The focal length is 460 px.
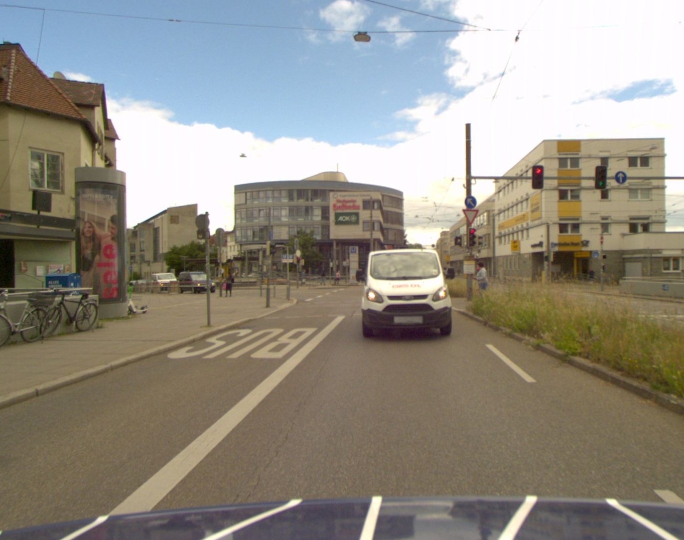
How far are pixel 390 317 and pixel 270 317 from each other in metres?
7.79

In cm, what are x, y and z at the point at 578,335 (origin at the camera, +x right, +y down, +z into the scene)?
(400, 110, 733)

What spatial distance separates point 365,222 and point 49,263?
5689cm

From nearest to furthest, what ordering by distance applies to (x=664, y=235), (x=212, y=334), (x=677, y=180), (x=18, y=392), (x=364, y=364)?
(x=18, y=392), (x=364, y=364), (x=212, y=334), (x=677, y=180), (x=664, y=235)

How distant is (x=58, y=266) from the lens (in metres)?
21.7

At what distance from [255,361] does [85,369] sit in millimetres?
2699

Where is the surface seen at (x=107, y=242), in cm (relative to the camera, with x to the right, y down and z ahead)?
(-723, -87, 1501)

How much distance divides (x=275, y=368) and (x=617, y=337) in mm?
5679

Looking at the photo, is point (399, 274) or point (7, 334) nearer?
point (7, 334)

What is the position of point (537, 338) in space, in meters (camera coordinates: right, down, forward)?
(3.72, 1.30, 8.32)

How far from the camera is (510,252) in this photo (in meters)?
61.2

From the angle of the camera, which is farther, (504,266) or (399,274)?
(504,266)

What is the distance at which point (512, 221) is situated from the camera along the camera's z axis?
59448 millimetres

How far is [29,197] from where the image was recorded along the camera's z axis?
69.1 ft

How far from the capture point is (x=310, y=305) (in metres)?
21.3

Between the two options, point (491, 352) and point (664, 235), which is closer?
point (491, 352)

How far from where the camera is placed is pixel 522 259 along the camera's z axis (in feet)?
180

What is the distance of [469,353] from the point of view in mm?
8470

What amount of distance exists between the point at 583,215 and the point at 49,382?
4888 centimetres

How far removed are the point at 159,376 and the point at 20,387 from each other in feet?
5.75

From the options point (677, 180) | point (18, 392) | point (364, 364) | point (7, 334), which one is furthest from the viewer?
point (677, 180)

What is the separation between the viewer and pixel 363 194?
7511 centimetres

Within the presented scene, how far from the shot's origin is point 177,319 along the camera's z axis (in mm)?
16287
